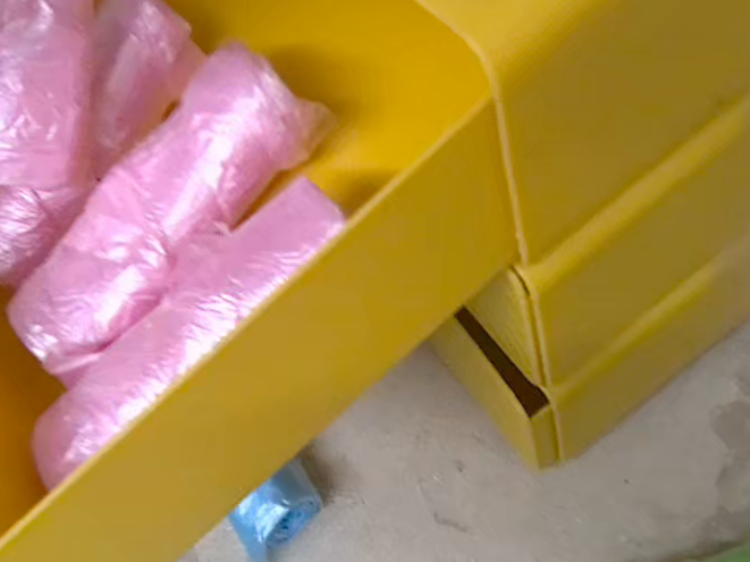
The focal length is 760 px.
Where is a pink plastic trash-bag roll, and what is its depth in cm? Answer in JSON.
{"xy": [252, 260], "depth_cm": 18.9}
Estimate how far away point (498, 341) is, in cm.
24.3
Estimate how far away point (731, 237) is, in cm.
24.8
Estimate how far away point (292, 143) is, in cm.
20.2
